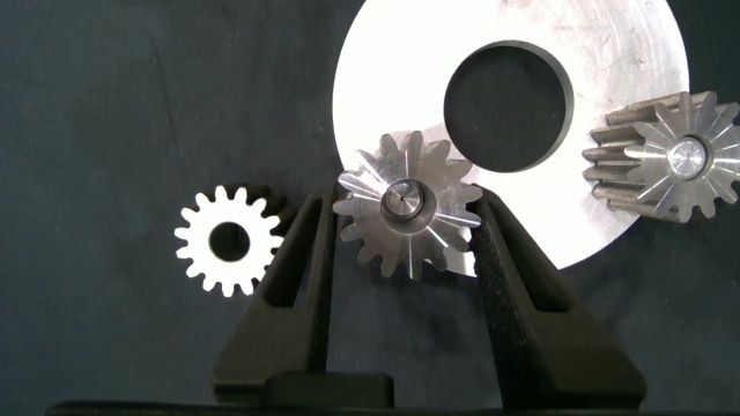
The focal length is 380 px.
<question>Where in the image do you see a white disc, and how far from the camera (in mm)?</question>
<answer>x=613, y=69, 148 mm</answer>
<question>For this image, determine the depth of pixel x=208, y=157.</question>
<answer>160 mm</answer>
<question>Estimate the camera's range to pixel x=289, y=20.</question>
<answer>152 mm</answer>
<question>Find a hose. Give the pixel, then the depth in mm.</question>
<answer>hose not found</answer>
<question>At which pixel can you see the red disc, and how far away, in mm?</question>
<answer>no red disc in this image</answer>
